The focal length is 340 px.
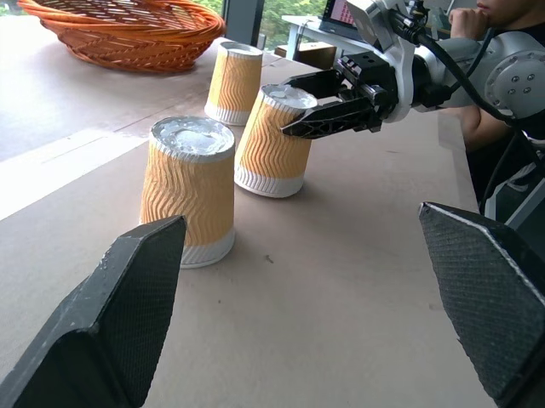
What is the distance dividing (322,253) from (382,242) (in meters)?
0.062

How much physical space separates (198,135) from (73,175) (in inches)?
5.39

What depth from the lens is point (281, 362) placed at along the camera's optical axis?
18.1 cm

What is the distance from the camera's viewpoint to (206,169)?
191 millimetres

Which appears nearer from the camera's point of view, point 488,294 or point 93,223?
point 488,294

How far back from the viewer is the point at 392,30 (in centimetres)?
25.6

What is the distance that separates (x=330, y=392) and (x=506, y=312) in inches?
5.25

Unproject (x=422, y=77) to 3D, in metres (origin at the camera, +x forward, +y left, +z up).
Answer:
(0.283, -0.127, 0.109)

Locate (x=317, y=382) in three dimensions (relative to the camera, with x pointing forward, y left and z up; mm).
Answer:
(176, -23, -93)

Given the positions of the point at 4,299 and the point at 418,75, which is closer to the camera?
the point at 4,299

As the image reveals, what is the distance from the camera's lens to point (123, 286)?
0.064 m

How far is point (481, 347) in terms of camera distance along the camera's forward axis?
0.074 meters

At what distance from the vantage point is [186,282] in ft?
0.686

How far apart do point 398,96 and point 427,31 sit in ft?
0.193

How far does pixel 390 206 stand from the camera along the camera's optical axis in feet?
1.098

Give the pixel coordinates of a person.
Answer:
(478,25)

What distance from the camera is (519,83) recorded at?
0.294 metres

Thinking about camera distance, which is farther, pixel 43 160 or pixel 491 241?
pixel 43 160
